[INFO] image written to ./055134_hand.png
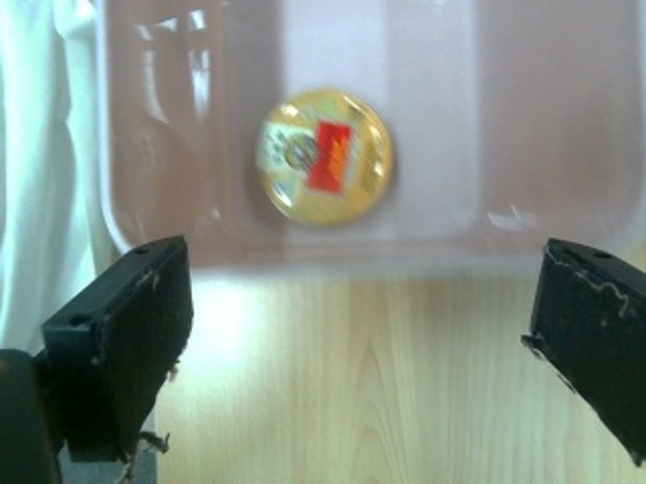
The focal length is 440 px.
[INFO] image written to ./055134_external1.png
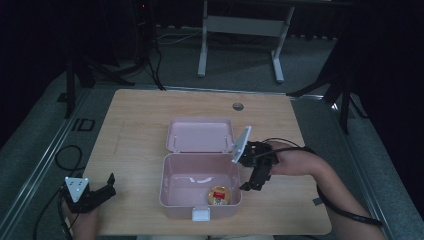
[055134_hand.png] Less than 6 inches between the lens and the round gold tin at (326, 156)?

No.

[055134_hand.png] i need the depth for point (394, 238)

9.8 inches.

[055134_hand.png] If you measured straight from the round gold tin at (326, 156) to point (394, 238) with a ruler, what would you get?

2.4 inches.

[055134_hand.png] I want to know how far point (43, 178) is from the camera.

9.0 inches.

